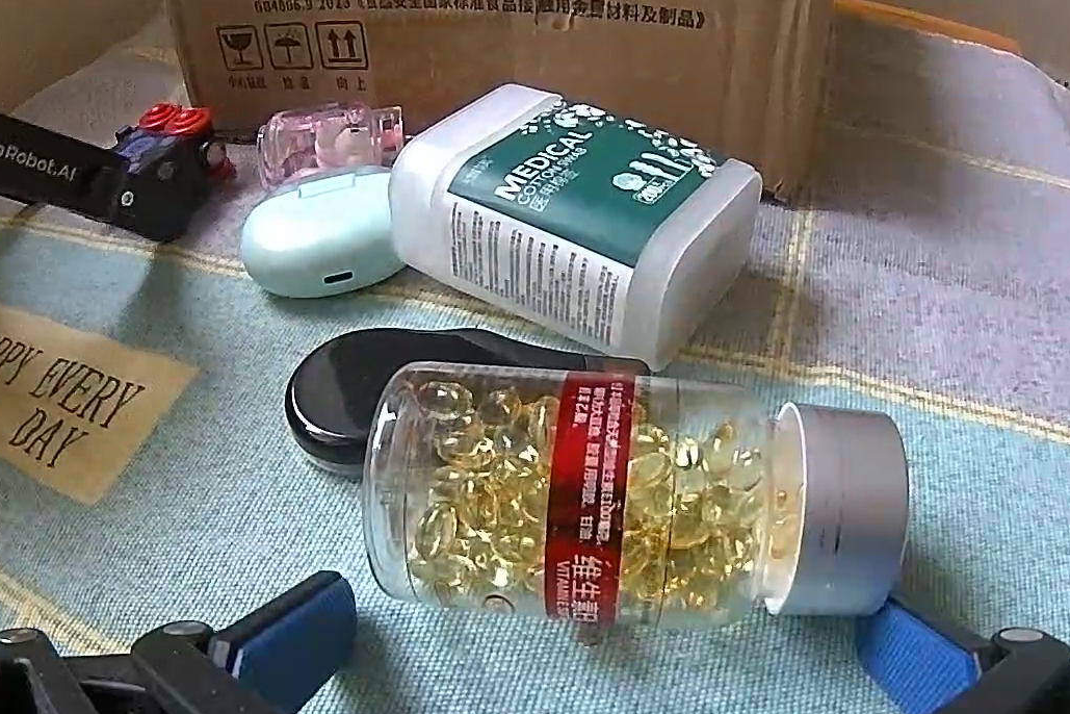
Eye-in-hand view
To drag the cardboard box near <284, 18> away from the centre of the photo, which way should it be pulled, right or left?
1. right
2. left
2. left
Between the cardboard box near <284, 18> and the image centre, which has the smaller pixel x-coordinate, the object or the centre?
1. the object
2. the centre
1. the object
